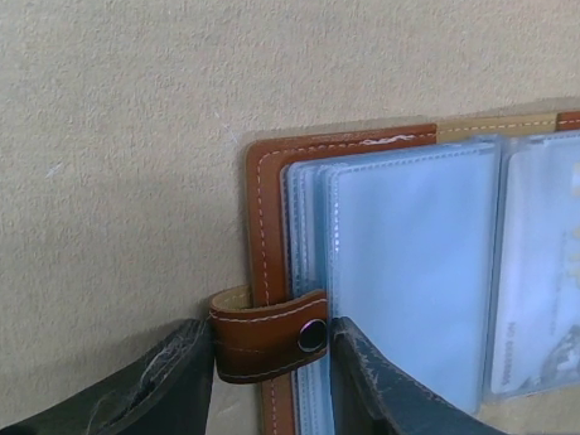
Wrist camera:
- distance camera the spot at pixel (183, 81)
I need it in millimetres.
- That's 132 millimeters.
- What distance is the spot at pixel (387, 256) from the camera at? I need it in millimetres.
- 153 millimeters from the camera.
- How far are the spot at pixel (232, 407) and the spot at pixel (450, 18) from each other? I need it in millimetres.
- approx 130 millimeters
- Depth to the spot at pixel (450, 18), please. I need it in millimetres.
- Depth: 154 millimeters.
